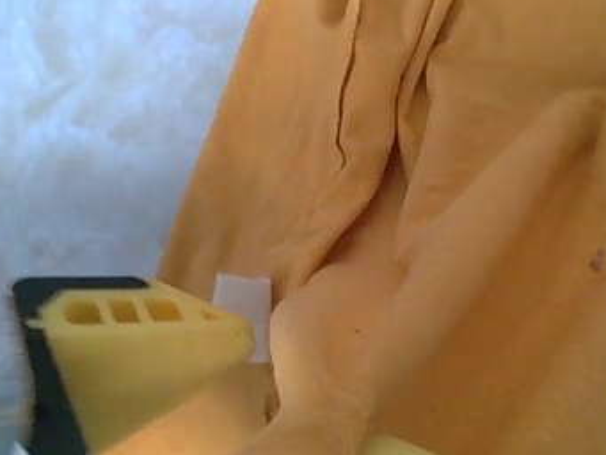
So how far away from us is the hem at pixel 306,439 in this picture? In inches, please. approx. 3.3 inches
Let me know the depth of the point at 153,235. In inches, please. approx. 14.6 inches
Camera-to-small white tag at pixel 246,294 range? In inches, please. approx. 11.0 inches
depth of the point at 31,265
In inches, please. approx. 16.3 inches
